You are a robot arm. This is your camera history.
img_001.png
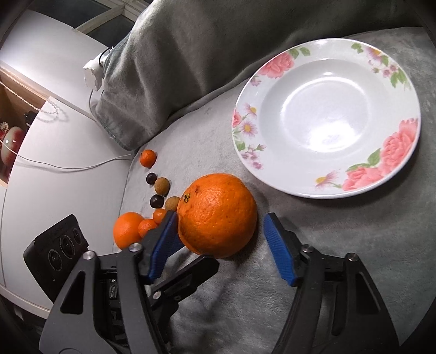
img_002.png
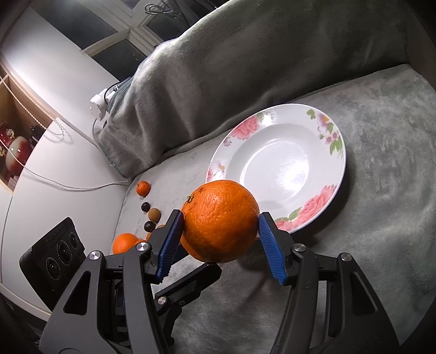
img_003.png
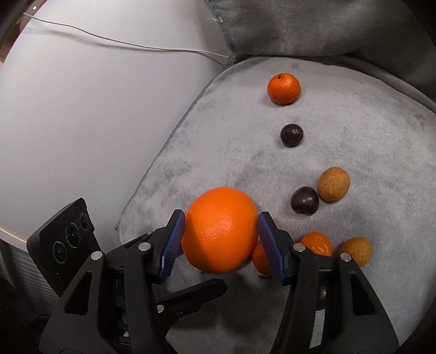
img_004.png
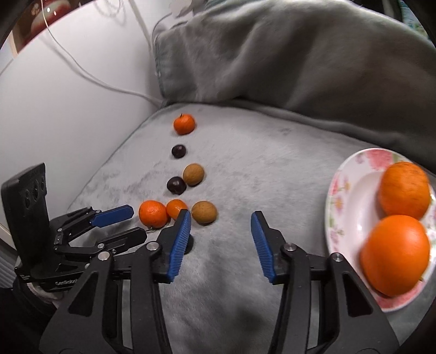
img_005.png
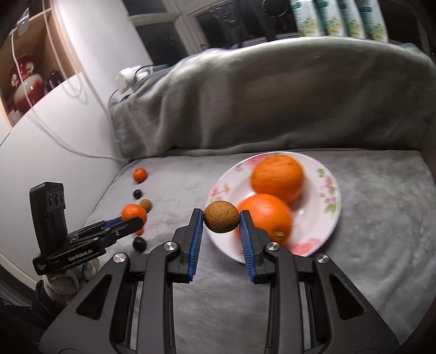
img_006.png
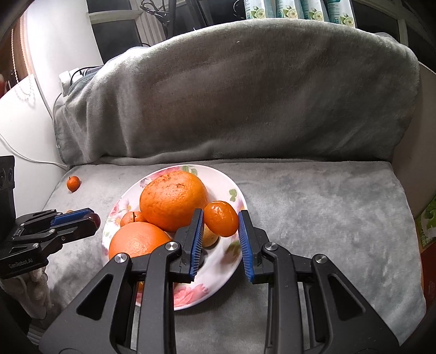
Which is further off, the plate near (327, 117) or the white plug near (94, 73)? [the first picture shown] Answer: The white plug
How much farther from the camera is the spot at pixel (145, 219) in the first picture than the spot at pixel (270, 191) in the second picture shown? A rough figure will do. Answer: 4 cm
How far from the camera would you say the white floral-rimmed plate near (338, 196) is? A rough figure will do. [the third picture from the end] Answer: 13 cm
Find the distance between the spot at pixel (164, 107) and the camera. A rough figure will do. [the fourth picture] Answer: 39 cm
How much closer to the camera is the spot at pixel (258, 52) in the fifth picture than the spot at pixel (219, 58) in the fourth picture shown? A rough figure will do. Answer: 4 cm
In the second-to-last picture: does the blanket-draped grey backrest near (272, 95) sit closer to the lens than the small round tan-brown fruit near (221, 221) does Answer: No
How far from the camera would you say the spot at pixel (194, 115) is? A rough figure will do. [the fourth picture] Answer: 33 cm
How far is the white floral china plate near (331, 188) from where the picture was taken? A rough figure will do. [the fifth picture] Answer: 18 cm
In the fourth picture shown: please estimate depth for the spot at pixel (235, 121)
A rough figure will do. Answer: 28 cm
